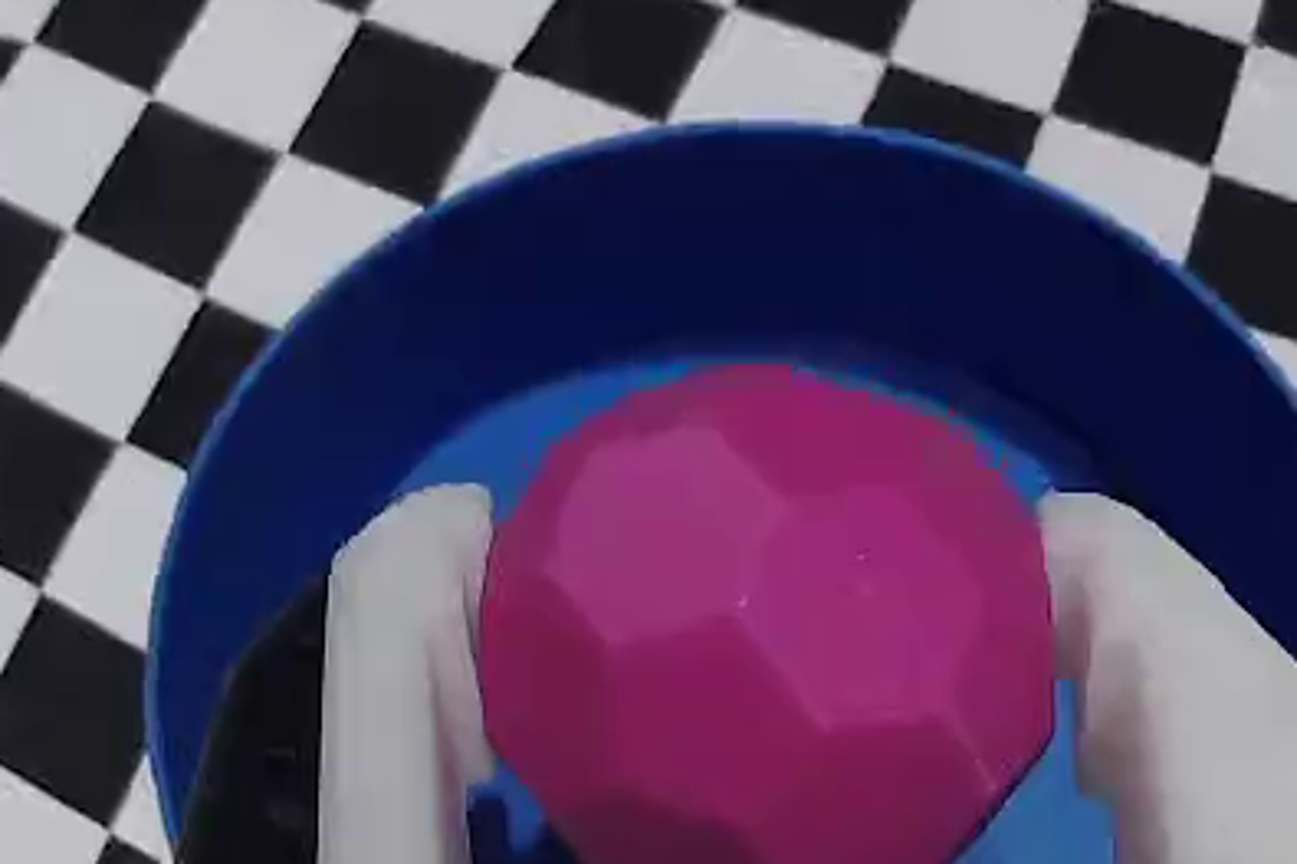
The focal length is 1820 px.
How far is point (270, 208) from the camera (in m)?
0.196
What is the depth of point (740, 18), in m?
0.213
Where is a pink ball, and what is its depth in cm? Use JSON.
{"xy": [763, 638], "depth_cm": 9.9}
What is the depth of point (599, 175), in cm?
16.0
